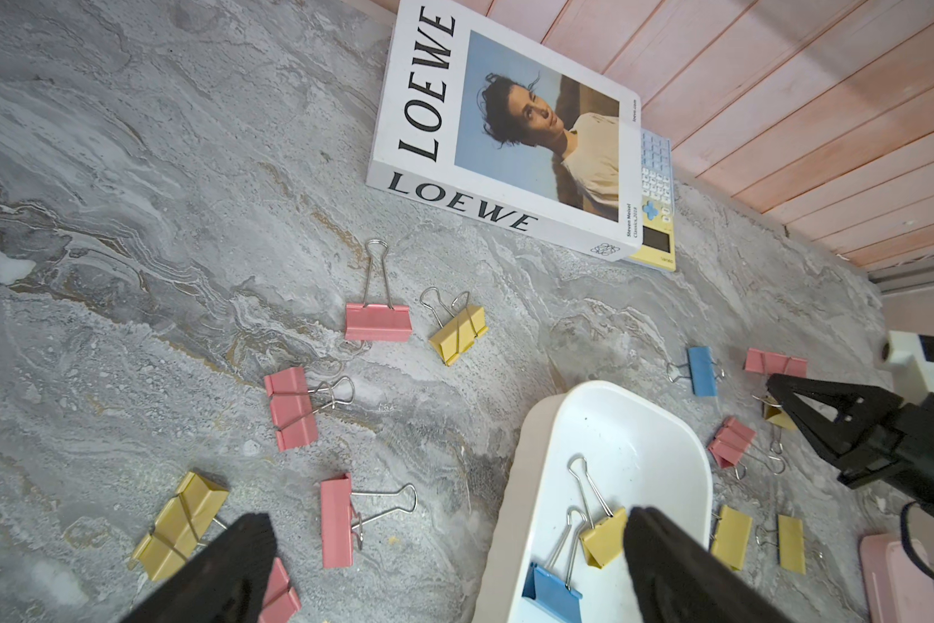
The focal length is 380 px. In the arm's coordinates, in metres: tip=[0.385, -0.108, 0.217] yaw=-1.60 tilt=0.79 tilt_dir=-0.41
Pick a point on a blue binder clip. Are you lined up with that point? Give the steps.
Blue binder clip: at (549, 592)
Spot straight below the gripper: (351, 450)
Offset right in the image ≈ 0.155 m
Offset up in the image ≈ -0.102 m
Image right, in the arm's axes = (cos(yaw), sin(yaw)) = (cos(-1.60), sin(-1.60)) = (-0.029, -1.000)
Image up, in the arm's axes = (-sin(yaw), cos(yaw)) = (1.000, -0.029)
Move = offset right × image right + offset up × image up = 0.155 × (-0.029, -1.000) + (-0.102) × (1.000, -0.029) = (-0.106, -0.152) m
Target = tip + move = (0.385, -0.108) + (-0.106, -0.152) = (0.279, -0.260) m
Distance to move = √((-0.106)² + (-0.152)²) = 0.185 m
Lined up (within 0.02 m)? 0.185 ≥ 0.02, so no
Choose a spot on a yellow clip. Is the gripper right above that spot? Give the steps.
Yellow clip: at (163, 552)
Spot straight below the gripper: (351, 450)
Offset right in the image ≈ -0.107 m
Offset up in the image ≈ -0.048 m
Image right, in the arm's axes = (cos(yaw), sin(yaw)) = (cos(-1.60), sin(-1.60)) = (-0.029, -1.000)
Image up, in the arm's axes = (-sin(yaw), cos(yaw)) = (1.000, -0.029)
Move = offset right × image right + offset up × image up = -0.107 × (-0.029, -1.000) + (-0.048) × (1.000, -0.029) = (-0.045, 0.108) m
Target = tip + move = (0.385, -0.108) + (-0.045, 0.108) = (0.340, 0.000) m
Distance to move = √((-0.045)² + 0.108²) = 0.117 m
Lined up (within 0.02 m)? 0.117 ≥ 0.02, so no
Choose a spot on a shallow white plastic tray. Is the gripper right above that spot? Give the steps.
Shallow white plastic tray: at (642, 448)
Spot straight below the gripper: (351, 450)
Offset right in the image ≈ 0.255 m
Offset up in the image ≈ -0.004 m
Image right, in the arm's axes = (cos(yaw), sin(yaw)) = (cos(-1.60), sin(-1.60)) = (-0.029, -1.000)
Image up, in the arm's axes = (-sin(yaw), cos(yaw)) = (1.000, -0.029)
Move = offset right × image right + offset up × image up = 0.255 × (-0.029, -1.000) + (-0.004) × (1.000, -0.029) = (-0.011, -0.255) m
Target = tip + move = (0.385, -0.108) + (-0.011, -0.255) = (0.374, -0.363) m
Distance to move = √((-0.011)² + (-0.255)²) = 0.255 m
Lined up (within 0.02 m)? 0.255 ≥ 0.02, so no
